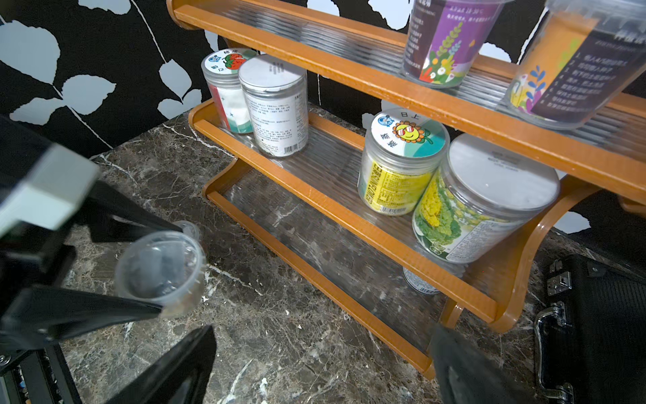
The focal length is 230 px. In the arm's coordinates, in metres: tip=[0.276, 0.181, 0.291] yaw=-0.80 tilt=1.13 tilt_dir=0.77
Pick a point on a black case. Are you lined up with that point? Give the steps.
Black case: pixel (584, 376)
Going straight down, the gripper lands at: (322, 380)
Error right in the picture ≈ 0.317 m
Error up in the picture ≈ 0.002 m
Picture right, in the arm's axes = (cos(yaw), sin(yaw)) = (cos(-0.80), sin(-0.80)) = (0.697, -0.717)
Picture up, in the arm's axes = (-sin(yaw), cos(yaw)) = (0.717, 0.697)
Move = error right × picture right + error up × picture up = 0.317 × (0.697, -0.717) + 0.002 × (0.717, 0.697) = (0.222, -0.226) m
New position = tip + move = (0.276, 0.181) + (0.222, -0.226) = (0.498, -0.045) m
Length of the move = √(0.222² + (-0.226)²) = 0.317 m
Lined up (within 0.02 m)? 0.317 ≥ 0.02, so no
